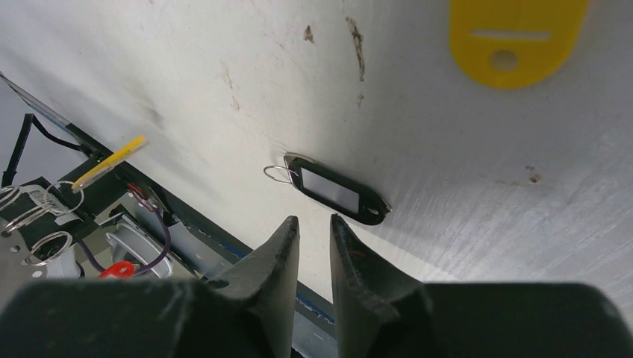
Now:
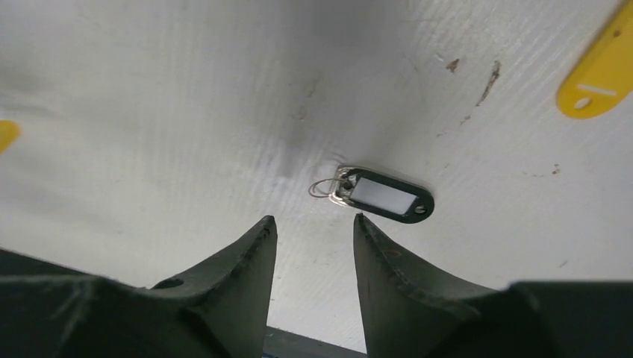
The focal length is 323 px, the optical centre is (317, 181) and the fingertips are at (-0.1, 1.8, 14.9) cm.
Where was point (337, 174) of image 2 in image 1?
[286, 162]
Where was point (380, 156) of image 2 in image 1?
[310, 145]
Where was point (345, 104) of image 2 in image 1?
[255, 92]
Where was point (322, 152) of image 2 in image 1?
[268, 139]
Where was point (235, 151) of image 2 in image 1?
[222, 138]
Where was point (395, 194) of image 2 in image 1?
[341, 188]
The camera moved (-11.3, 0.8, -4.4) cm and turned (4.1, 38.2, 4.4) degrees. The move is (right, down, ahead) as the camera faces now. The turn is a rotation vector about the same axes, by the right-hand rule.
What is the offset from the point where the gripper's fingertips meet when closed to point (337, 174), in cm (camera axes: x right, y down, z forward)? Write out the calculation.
Match in image 1: (286, 162)
Lens distortion: small
With the camera's turn undone = (286, 162) rotated by (-4.1, -38.2, -4.4) degrees = (8, 197)
Shift in x = 8 - 337 = -329 px
Pixels from centre = 8 - 317 = -309 px
Depth = (focal length × move right - pixels from centre × move ahead) / shift = (323 × (-11.3) - (-309) × (-4.4)) / (-329) = (-3649.9 - 1359.6) / (-329) = -5009.5 / (-329) = 15.2 cm
Right of the camera = (x - centre x) × depth / focal length = (337 - 317) × 15.2 / 323 = 0.9 cm
Down from the camera = (y - centre y) × depth / focal length = (174 - 181) × 15.2 / 323 = -0.3 cm
From the fingertips = (right, down, depth) - fingertips = (0.9, -0.3, 15.2) - (-0.1, 1.8, 14.9) = (1.0, -2.1, 0.3) cm
Would the fingertips close on that exact spot? no
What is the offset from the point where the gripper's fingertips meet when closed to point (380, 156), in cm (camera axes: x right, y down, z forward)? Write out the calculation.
Match in image 1: (310, 145)
Lens distortion: small
With the camera's turn undone = (310, 145) rotated by (-4.1, -38.2, -4.4) degrees = (49, 173)
Shift in x = 49 - 380 = -331 px
Pixels from centre = 49 - 317 = -268 px
Depth = (focal length × move right - pixels from centre × move ahead) / shift = (323 × (-11.3) - (-268) × (-4.4)) / (-331) = (-3649.9 - 1179.2) / (-331) = -4829.1 / (-331) = 14.6 cm
Right of the camera = (x - centre x) × depth / focal length = (380 - 317) × 14.6 / 323 = 2.8 cm
Down from the camera = (y - centre y) × depth / focal length = (156 - 181) × 14.6 / 323 = -1.1 cm
From the fingertips = (right, down, depth) - fingertips = (2.8, -1.1, 14.6) - (-0.1, 1.8, 14.9) = (2.9, -2.9, -0.3) cm
Would the fingertips close on that exact spot? no
